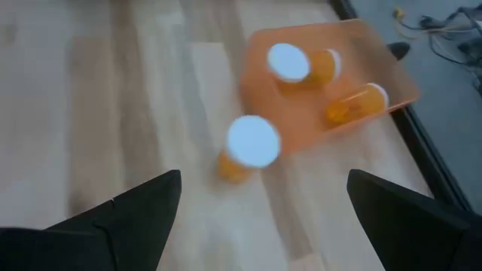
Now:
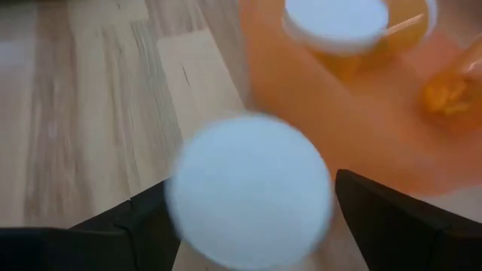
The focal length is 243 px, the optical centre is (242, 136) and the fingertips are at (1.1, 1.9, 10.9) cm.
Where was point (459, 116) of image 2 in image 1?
[339, 123]
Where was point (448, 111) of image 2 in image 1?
[335, 120]
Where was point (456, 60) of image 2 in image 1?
[345, 95]
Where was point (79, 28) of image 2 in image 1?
[139, 23]
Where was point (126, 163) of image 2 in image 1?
[175, 115]
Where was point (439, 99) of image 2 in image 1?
[332, 113]
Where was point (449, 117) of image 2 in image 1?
[335, 123]
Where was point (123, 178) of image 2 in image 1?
[173, 121]
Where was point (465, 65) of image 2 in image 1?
[344, 99]
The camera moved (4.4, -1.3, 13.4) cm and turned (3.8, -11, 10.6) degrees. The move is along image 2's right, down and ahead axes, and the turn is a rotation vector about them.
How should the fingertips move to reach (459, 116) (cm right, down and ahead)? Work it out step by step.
Match in image 1: (339, 123)
Lens distortion: small
Corrected for the turn = (339, 123) rotated by (-3.8, 11, -10.6) degrees = (394, 115)
Parallax in x = 394 - 459 = -65 px
Pixels from centre = 394 - 242 = 152 px
Depth = (focal length · move right - pixels from centre · move ahead) / parallax = (243 · 4.4 - 152 · 13.4) / (-65) = (1069.2 - 2036.8) / (-65) = -967.6 / (-65) = 14.9 cm
Right of the camera ≈ 13.5 cm
Down from the camera ≈ -1.3 cm
Offset = (right, down, depth) - fingertips = (13.5, -1.3, 14.9) - (1.1, 1.9, 10.9) = (12.4, -3.2, 4.0) cm
Between the fingers? no
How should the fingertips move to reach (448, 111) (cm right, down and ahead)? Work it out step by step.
Match in image 1: (335, 120)
Lens distortion: small
Corrected for the turn = (335, 120) rotated by (-3.8, 11, -10.6) degrees = (389, 112)
Parallax in x = 389 - 448 = -59 px
Pixels from centre = 389 - 242 = 147 px
Depth = (focal length · move right - pixels from centre · move ahead) / parallax = (243 · 4.4 - 147 · 13.4) / (-59) = (1069.2 - 1969.8) / (-59) = -900.6 / (-59) = 15.3 cm
Right of the camera ≈ 13.2 cm
Down from the camera ≈ -1.6 cm
Offset = (right, down, depth) - fingertips = (13.2, -1.6, 15.3) - (1.1, 1.9, 10.9) = (12.1, -3.5, 4.4) cm
Between the fingers? no
